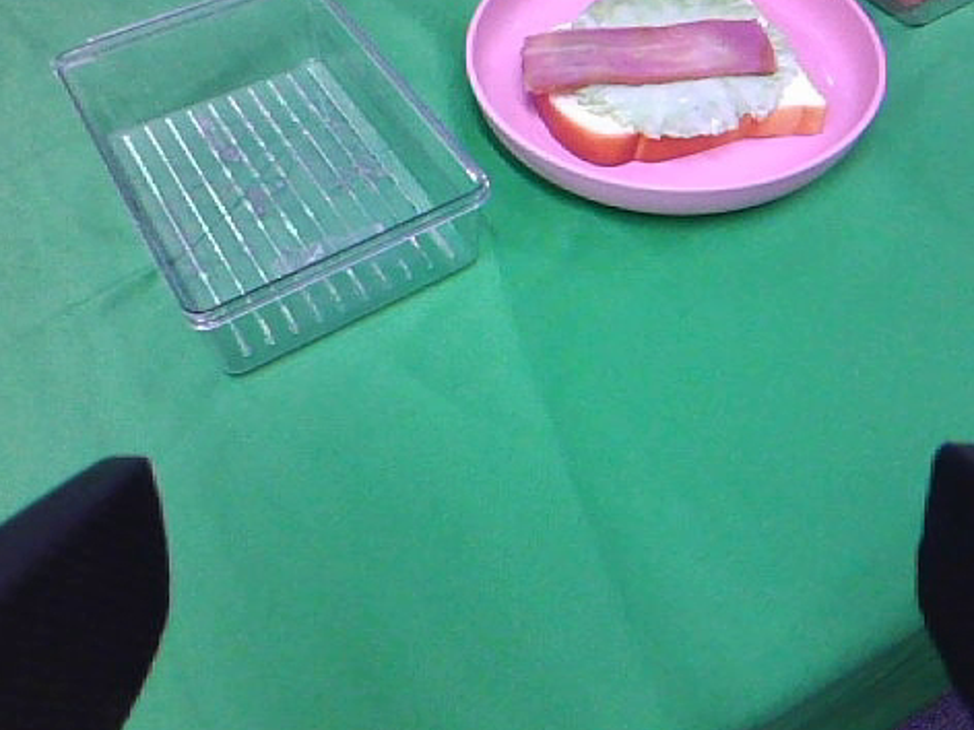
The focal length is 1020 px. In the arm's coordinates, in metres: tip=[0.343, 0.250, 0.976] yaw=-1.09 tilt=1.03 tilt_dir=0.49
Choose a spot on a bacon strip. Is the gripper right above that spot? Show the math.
Bacon strip: pixel (566, 60)
Where the gripper would land: below the picture
Offset right in the picture ≈ 0.017 m
Offset up in the picture ≈ 0.341 m
Picture right, in the arm's axes = (cos(yaw), sin(yaw)) = (cos(-1.09), sin(-1.09)) = (0.462, -0.887)
Picture up, in the arm's axes = (-sin(yaw), cos(yaw)) = (0.887, 0.462)
Move = offset right · picture right + offset up · picture up = 0.017 · (0.462, -0.887) + 0.341 · (0.887, 0.462) = (0.310, 0.142) m
New position = tip + move = (0.343, 0.250) + (0.310, 0.142) = (0.653, 0.392) m
Distance to move = √(0.310² + 0.142²) = 0.341 m
Lined up (within 0.02 m)? 0.341 ≥ 0.02, so no
